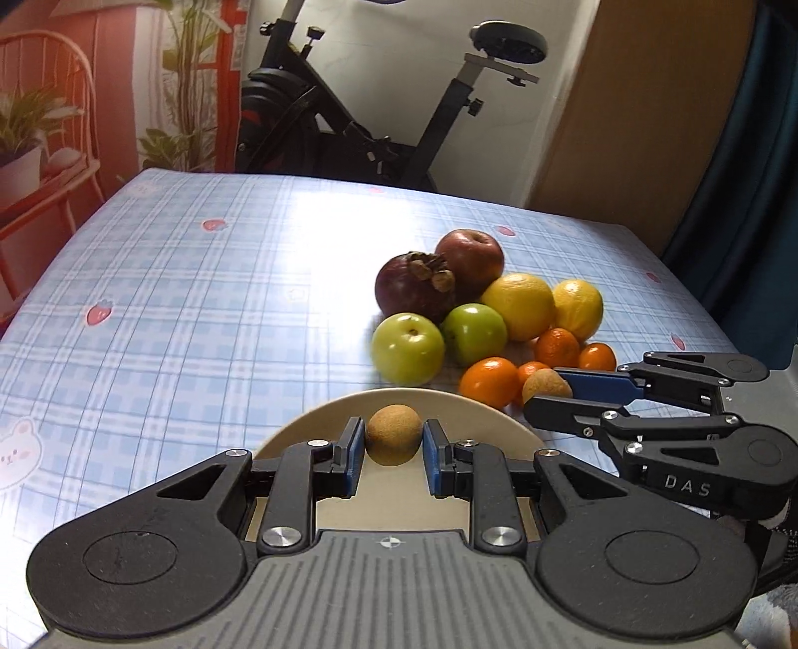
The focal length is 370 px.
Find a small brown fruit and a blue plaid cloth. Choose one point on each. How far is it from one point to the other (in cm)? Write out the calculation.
Small brown fruit: pixel (394, 427), depth ≈ 13.6 cm
Blue plaid cloth: pixel (206, 309), depth ≈ 26.5 cm
Gap in the image plane ≈ 15.5 cm
Depth gap = 26.5 - 13.6 = 12.9 cm
Straight-line distance = sqrt(gap in the image plane^2 + depth gap^2) = sqrt(15.5^2 + 12.9^2) = 20.2 cm
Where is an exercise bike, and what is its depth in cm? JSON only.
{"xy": [284, 95], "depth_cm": 93.0}
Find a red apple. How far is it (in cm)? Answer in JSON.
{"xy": [472, 253], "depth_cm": 29.1}
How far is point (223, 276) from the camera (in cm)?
29.5
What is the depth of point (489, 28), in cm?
60.5
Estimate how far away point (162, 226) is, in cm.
33.5
